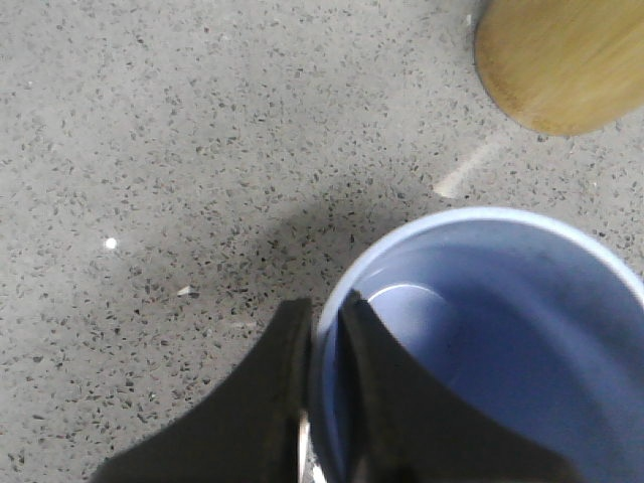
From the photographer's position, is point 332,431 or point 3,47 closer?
point 332,431

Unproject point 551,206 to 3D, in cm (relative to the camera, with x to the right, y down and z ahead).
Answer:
(10.3, -0.6, 22.3)

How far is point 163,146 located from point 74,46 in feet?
0.197

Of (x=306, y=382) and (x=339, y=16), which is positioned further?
(x=339, y=16)

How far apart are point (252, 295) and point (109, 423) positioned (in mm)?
72

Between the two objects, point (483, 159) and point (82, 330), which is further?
point (483, 159)

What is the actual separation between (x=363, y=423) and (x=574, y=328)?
0.089 metres

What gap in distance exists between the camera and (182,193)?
0.211 meters

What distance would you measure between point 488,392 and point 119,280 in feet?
0.482

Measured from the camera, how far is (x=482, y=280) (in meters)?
0.162

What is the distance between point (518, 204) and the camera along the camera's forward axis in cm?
22.2

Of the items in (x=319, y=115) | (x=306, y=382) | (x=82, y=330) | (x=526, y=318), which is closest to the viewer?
(x=306, y=382)

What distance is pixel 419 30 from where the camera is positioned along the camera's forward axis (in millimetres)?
234

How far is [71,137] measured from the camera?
0.211 m

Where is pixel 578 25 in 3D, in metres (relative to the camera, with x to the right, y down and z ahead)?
(0.085, -0.065, 0.166)

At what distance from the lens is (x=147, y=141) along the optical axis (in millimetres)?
214

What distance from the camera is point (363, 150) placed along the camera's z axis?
8.70 inches

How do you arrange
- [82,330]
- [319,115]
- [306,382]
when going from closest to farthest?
1. [306,382]
2. [82,330]
3. [319,115]

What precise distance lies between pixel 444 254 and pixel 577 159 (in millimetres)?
112

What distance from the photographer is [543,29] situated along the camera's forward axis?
182mm

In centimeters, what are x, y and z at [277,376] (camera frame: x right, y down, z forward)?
(-0.8, 2.6, 8.2)

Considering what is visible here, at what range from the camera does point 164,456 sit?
60 mm

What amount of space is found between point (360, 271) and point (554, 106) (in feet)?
0.448
